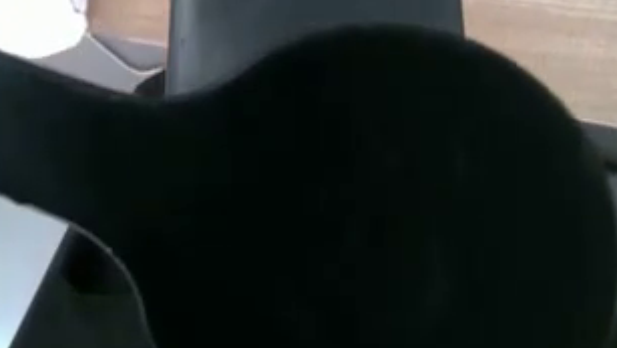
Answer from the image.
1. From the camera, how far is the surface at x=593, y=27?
Maybe 39.4 centimetres.
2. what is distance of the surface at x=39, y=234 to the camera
Looks like 154.2 centimetres.
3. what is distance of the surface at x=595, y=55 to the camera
39.4 centimetres, roughly.
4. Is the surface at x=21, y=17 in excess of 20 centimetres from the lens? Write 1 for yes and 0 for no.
1
